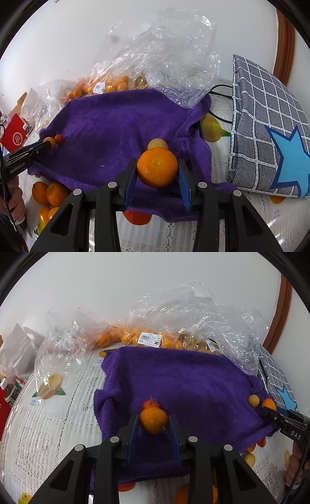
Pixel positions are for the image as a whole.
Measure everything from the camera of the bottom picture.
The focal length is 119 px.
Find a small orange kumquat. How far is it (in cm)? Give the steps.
Location: (153, 420)
Opposite edges: (141, 411), (165, 428)
Size in the image = √((165 − 141)² + (428 − 411)²) = 29 px
Physical size ≈ 2.9 cm
Distance = focal length × physical size ÷ size in the image = 119 × 2.9 ÷ 29 = 11.9 cm
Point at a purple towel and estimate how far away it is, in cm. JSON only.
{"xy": [194, 380], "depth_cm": 22.4}
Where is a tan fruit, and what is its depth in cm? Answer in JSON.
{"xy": [253, 401], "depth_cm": 17.9}
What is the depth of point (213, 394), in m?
0.200
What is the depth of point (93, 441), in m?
0.123
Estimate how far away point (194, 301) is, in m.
0.283
